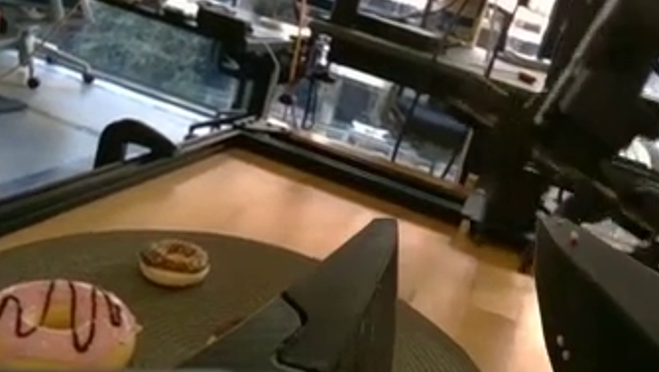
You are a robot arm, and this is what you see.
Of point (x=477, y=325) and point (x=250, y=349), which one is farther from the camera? Point (x=477, y=325)
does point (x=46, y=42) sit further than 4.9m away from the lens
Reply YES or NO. NO
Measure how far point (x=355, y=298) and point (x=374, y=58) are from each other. Approx. 0.985m
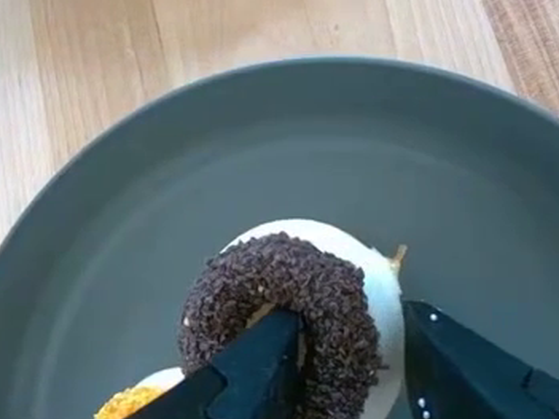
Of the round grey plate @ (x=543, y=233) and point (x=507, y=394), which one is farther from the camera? The round grey plate @ (x=543, y=233)
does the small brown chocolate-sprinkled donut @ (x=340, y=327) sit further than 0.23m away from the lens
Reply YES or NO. NO
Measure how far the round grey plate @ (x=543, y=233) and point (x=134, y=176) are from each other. Approx. 0.117m
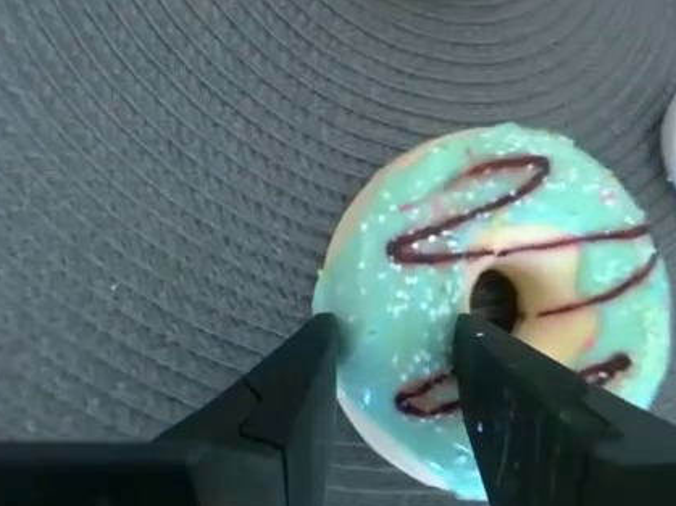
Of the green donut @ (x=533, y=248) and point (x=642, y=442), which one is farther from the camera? The green donut @ (x=533, y=248)
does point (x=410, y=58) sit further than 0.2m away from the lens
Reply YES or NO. NO
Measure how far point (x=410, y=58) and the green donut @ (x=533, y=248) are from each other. Approx. 0.063m
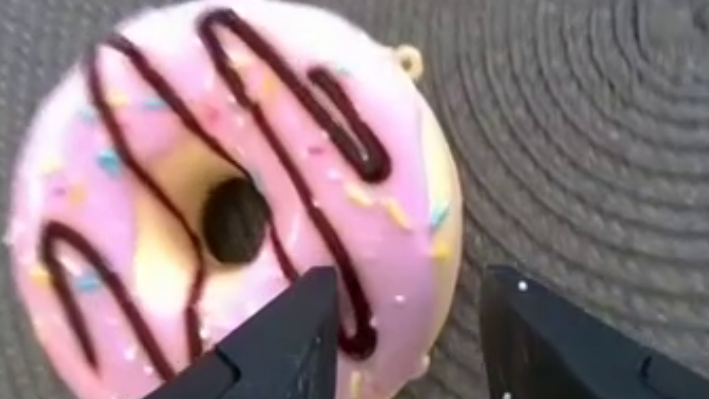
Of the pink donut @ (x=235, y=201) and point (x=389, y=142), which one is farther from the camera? The pink donut @ (x=235, y=201)
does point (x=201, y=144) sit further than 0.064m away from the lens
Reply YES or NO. YES
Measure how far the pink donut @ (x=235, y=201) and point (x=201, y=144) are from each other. Approx. 0.015m
